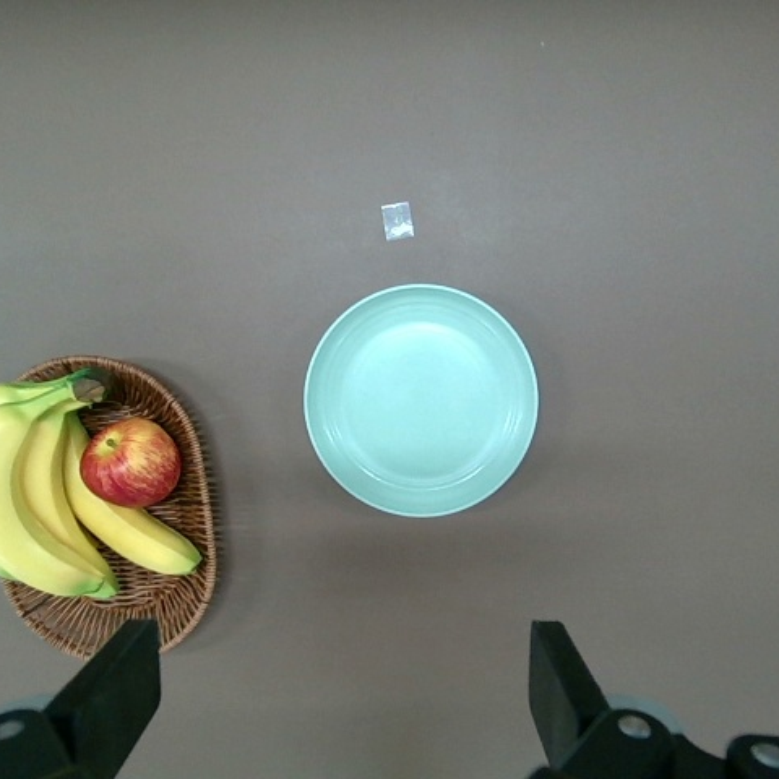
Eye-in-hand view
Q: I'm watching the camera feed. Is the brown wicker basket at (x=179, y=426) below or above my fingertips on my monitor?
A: above
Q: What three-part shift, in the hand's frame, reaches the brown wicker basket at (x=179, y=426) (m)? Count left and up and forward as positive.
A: (0.169, 0.004, 0.379)
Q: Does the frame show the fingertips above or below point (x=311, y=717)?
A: above
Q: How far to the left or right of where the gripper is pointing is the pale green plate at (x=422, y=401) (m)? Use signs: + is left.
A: -0.041
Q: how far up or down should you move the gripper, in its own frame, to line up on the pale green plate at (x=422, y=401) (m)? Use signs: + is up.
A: 0.024
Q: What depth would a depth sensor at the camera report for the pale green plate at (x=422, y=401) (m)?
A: 0.549
